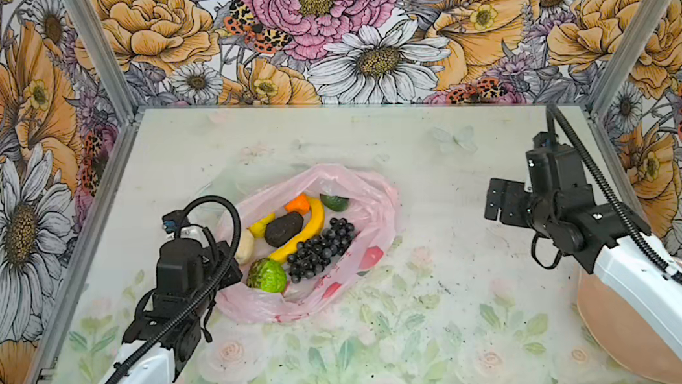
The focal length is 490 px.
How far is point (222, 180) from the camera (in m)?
1.11
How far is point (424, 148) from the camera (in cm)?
118.6
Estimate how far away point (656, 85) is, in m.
1.06
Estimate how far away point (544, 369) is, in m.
0.84
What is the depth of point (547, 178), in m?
0.64
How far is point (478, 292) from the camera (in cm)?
94.3
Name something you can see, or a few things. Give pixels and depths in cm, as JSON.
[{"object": "pink plastic bag", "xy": [378, 215], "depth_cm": 95.7}, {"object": "dark green fake fruit", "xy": [338, 203], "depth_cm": 101.1}, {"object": "dark brown fake fruit", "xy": [281, 228], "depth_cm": 96.5}, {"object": "dark fake grape bunch", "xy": [310, 257], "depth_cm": 93.0}, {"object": "yellow fake banana", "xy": [318, 211], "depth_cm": 101.8}]
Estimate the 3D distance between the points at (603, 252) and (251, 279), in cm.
58.7
